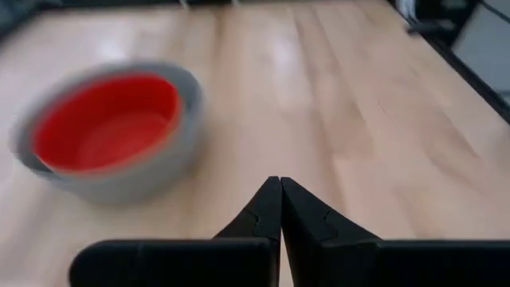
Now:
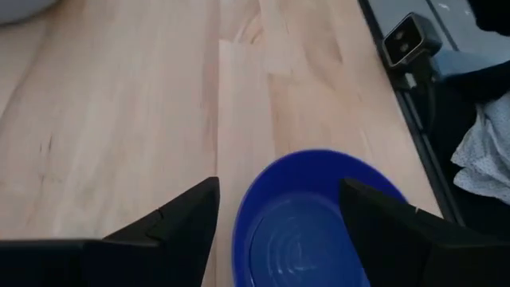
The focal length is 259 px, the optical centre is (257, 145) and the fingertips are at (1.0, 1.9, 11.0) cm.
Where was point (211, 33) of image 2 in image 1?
[322, 150]
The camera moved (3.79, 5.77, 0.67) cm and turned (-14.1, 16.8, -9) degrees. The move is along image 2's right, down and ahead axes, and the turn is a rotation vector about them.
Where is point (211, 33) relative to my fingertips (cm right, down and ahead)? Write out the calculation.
Same point in image 1: (322, 150)
Lens distortion: small
Without the rotation = (322, 150) rotated by (14.1, -16.8, 9) degrees = (249, 90)
Parallax in y = 90 - 33 = 57 px
Pixels from centre = 90 - 145 = -55 px
Depth = (focal length * move down - pixels from centre * move ahead) / parallax = (259 * 5.77 - (-55) * 0.67) / 57 = (1494.43 - (-36.85)) / 57 = 1531.28 / 57 = 26.9 cm
Right of the camera = (x - centre x) * depth / focal length = (211 - 257) * 26.9 / 259 = -4.8 cm
Down from the camera = (y - centre y) * depth / focal length = (33 - 145) * 26.9 / 259 = -11.6 cm
From the fingertips = (right, down, depth) - fingertips = (-4.8, -11.6, 26.9) - (1.0, 1.9, 11.0) = (-5.8, -13.5, 15.9) cm
Between the fingers? no
